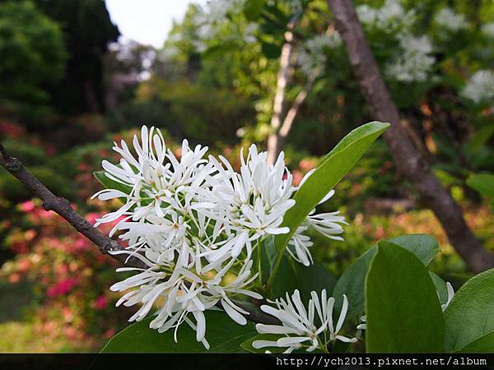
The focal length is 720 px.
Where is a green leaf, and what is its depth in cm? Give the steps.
Location: (327, 179)
Edge pixels: (267, 284), (371, 122)
Span in the image = sqrt((371 - 267)^2 + (284 - 122)^2) = 193 px
Real span ≈ 7.9 cm
Depth = focal length * real span / span in the image = 720 * 7.9 / 193 = 29.5 cm
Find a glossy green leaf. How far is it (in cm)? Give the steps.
Location: (185, 337)
Edge pixels: (106, 344), (254, 332)
Span in the image = sqrt((254 - 106)^2 + (344 - 332)^2) = 148 px
Real span ≈ 6.2 cm
Depth = focal length * real span / span in the image = 720 * 6.2 / 148 = 30.2 cm
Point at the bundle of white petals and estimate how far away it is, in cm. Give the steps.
Location: (197, 227)
Edge pixels: (95, 224), (335, 212)
Span in the image = sqrt((335 - 95)^2 + (224 - 212)^2) = 240 px
Real span ≈ 9.9 cm
Depth = focal length * real span / span in the image = 720 * 9.9 / 240 = 29.7 cm
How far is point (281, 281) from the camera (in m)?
0.331
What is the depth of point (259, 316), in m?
0.304
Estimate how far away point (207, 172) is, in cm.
30.2
